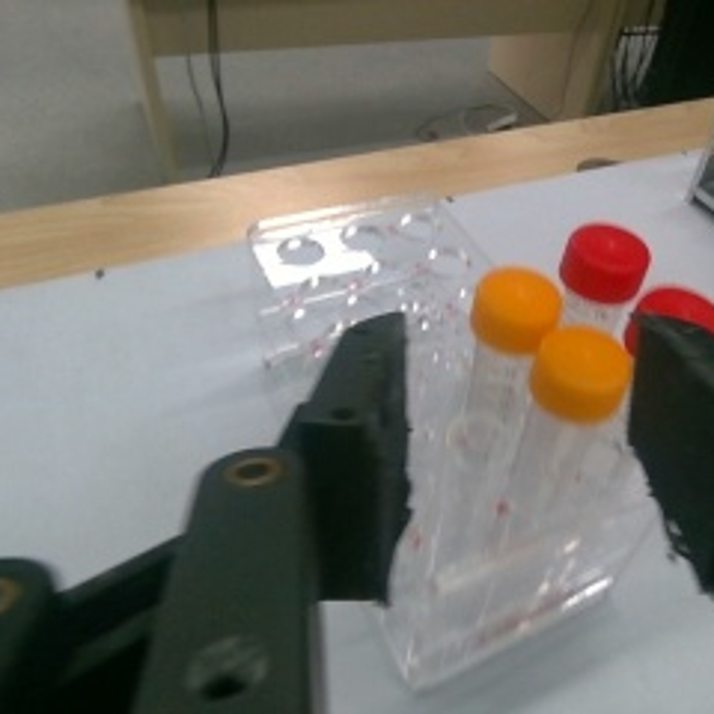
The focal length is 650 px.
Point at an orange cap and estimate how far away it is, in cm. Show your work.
Position in the image: (578, 376)
Edges: (566, 416), (594, 332)
Size in pixels = sqrt((594 - 566)^2 + (416 - 332)^2) = 89 px
True size ≈ 2.0 cm
Depth = focal length * true size / size in pixels = 650 * 2.0 / 89 = 14.6 cm
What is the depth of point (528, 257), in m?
0.367
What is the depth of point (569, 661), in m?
0.211
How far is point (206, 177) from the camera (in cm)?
156.8
